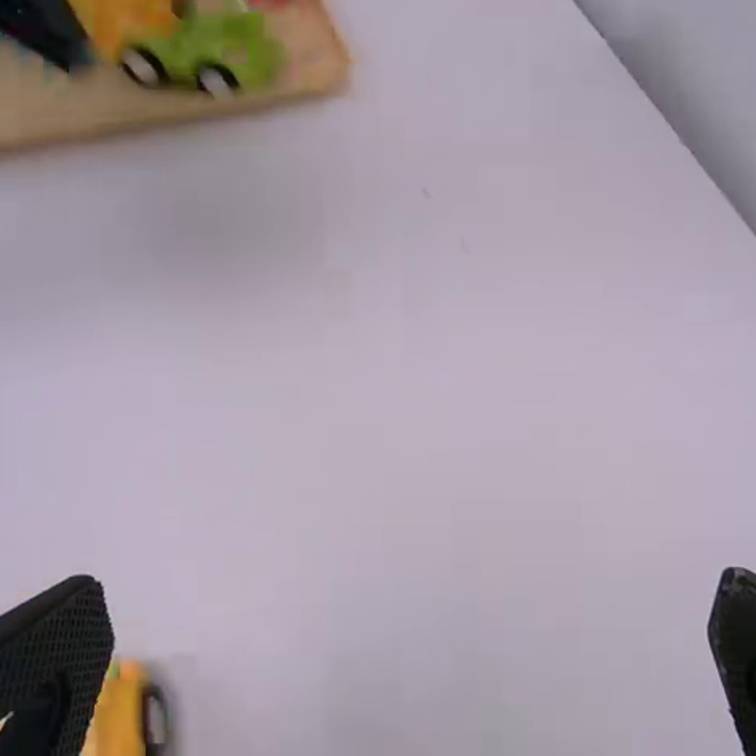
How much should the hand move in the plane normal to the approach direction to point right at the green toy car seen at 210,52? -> 119 mm left / 86 mm up
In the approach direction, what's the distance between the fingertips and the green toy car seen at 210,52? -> around 353 mm
